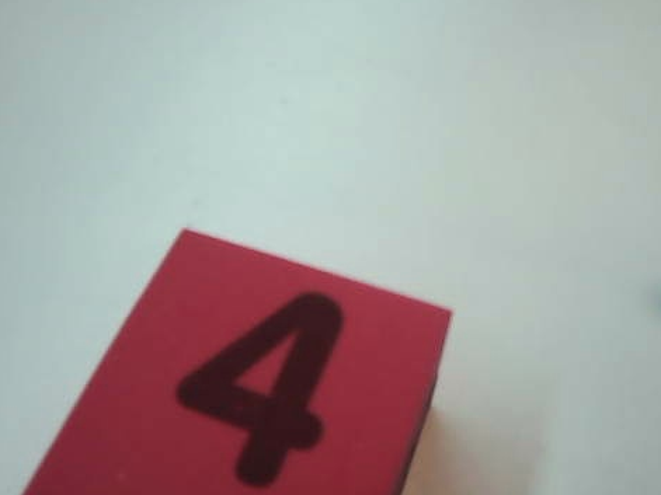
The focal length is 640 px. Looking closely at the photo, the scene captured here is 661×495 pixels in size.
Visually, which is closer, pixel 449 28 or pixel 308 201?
pixel 308 201

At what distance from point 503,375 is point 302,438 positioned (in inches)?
3.02

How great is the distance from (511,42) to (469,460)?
133mm

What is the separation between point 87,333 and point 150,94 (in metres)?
0.079

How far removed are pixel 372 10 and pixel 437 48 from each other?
0.089ft

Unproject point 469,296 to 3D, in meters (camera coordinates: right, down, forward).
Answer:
(0.035, 0.012, 0.158)

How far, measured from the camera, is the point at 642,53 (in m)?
0.198

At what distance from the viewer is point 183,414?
0.287 feet

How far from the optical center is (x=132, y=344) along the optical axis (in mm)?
94

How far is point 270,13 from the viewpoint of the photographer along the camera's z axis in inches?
8.53

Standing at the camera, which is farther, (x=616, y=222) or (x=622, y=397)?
(x=616, y=222)

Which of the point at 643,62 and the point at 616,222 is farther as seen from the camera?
the point at 643,62

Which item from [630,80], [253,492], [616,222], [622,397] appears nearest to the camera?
[253,492]

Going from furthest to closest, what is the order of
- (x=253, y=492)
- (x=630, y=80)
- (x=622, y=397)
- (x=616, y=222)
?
1. (x=630, y=80)
2. (x=616, y=222)
3. (x=622, y=397)
4. (x=253, y=492)

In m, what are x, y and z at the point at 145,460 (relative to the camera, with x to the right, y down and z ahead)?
(-0.024, 0.028, 0.085)

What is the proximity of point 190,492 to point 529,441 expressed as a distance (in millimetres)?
85

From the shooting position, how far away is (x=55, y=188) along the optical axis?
183mm

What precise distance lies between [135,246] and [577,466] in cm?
12.1

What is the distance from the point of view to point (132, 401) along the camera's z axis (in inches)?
3.51

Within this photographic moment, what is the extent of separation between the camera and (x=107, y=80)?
0.670 feet

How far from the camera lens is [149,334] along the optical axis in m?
0.095

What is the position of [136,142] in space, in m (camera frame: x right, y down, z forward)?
(-0.056, -0.030, 0.191)

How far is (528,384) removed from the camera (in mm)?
145
